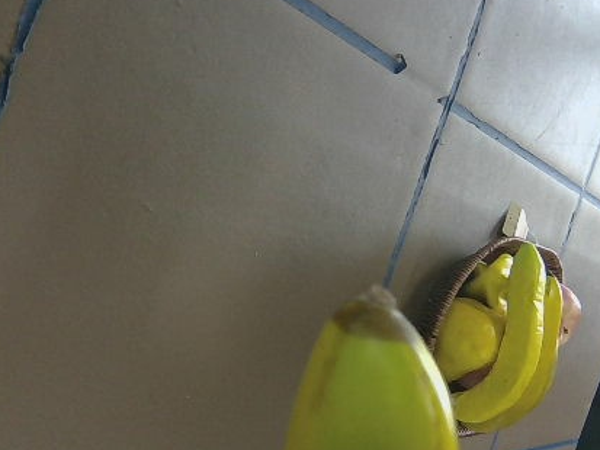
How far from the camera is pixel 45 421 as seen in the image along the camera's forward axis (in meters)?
0.414

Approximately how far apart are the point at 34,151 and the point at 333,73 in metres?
0.235

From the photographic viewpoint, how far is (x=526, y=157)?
0.783m

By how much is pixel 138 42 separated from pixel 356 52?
0.195 m

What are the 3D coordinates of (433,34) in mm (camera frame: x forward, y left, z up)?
(585, -117, 167)

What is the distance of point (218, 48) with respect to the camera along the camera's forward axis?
42.6cm

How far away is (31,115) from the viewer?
1.158 feet

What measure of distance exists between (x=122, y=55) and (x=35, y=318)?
0.516ft

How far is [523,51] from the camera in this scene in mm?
708

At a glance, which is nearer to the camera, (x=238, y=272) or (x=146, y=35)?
(x=146, y=35)

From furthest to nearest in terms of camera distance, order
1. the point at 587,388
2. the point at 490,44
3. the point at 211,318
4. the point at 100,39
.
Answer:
the point at 587,388, the point at 490,44, the point at 211,318, the point at 100,39

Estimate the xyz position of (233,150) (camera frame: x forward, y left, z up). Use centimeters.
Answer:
(45.9, 4.5, 5.1)

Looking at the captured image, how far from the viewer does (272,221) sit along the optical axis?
0.506 m

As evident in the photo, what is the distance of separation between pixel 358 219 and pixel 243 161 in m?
0.150

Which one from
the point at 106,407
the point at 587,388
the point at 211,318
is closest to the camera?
the point at 106,407

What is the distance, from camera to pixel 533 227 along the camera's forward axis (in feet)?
2.791

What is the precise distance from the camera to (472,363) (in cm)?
64.5

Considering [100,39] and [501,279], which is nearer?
[100,39]

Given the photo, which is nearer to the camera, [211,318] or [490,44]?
[211,318]

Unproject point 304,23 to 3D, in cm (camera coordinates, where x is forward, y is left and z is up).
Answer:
(47.2, -0.3, 14.2)

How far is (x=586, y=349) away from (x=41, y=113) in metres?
1.034

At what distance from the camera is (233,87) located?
0.443m

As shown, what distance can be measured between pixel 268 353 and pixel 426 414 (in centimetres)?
42.0
